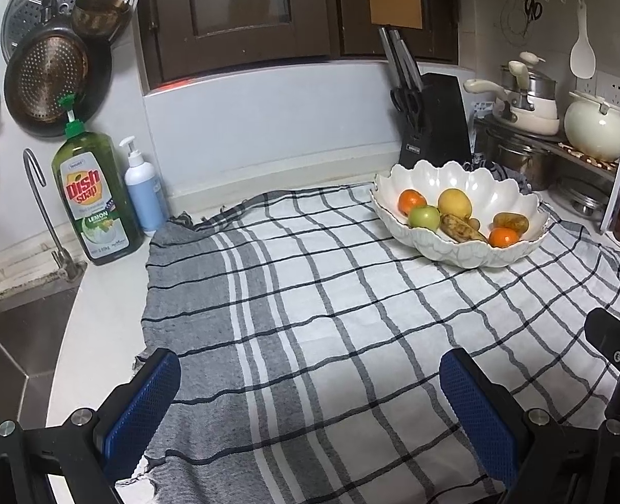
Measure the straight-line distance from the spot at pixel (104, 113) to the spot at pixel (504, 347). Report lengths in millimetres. 701 millimeters
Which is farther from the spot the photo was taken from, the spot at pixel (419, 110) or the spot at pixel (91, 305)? The spot at pixel (419, 110)
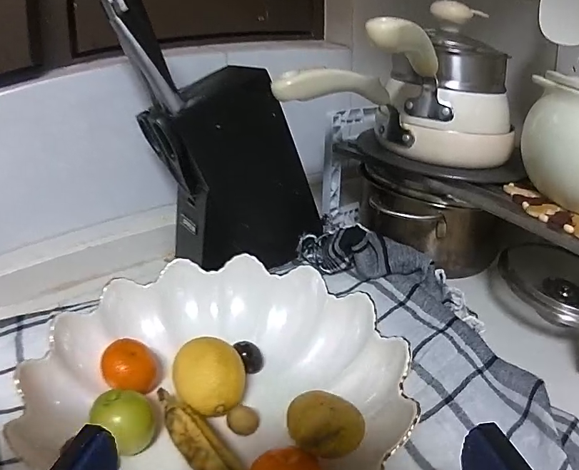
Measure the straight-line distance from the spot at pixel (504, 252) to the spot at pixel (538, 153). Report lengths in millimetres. 129 millimeters
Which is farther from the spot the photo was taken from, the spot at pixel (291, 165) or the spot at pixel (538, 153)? The spot at pixel (291, 165)
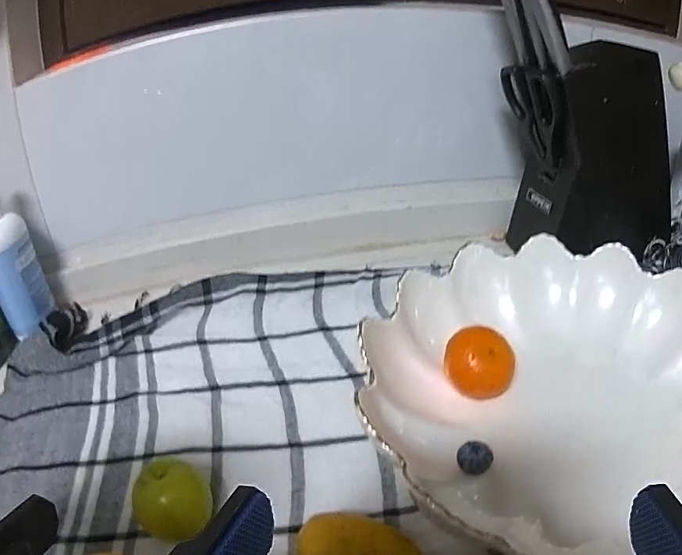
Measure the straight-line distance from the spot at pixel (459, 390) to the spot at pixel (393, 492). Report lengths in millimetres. 81 millimeters
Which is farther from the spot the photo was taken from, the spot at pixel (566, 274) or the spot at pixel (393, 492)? The spot at pixel (566, 274)
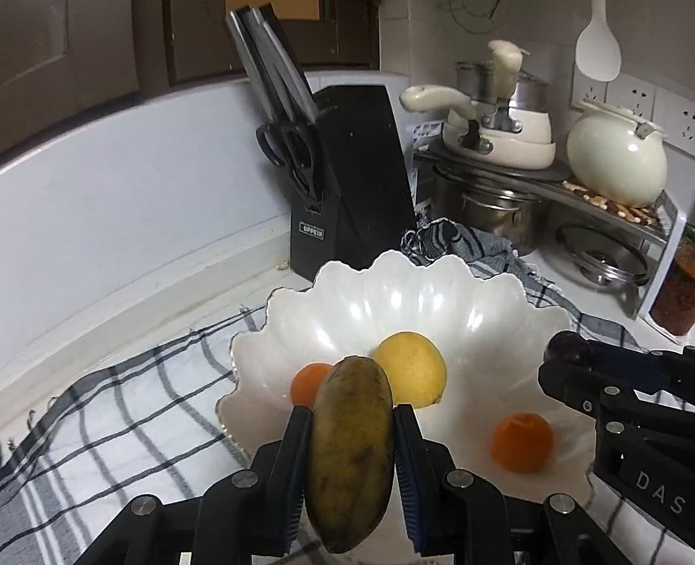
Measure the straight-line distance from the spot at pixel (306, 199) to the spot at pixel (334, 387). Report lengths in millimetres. 304 millimeters
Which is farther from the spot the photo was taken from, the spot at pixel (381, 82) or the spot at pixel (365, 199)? The spot at pixel (381, 82)
